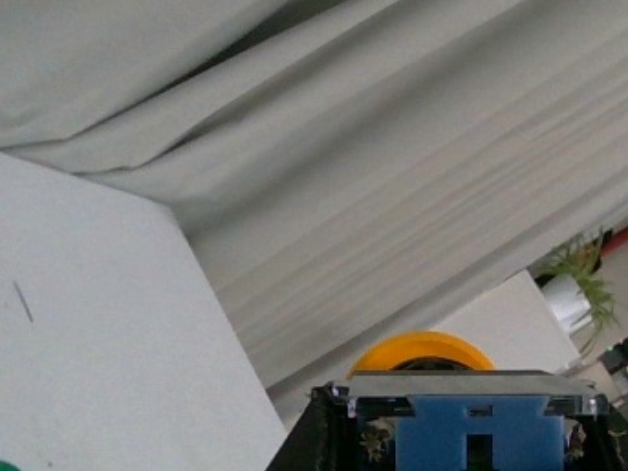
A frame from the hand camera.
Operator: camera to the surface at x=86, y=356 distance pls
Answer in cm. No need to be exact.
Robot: 64 centimetres
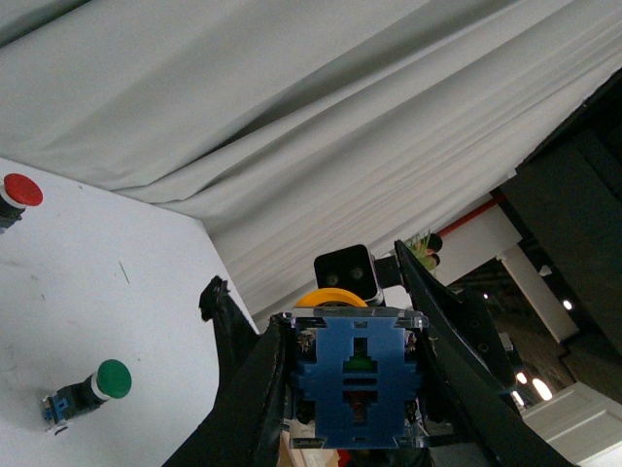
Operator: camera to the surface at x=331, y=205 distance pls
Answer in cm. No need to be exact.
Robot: 109 centimetres
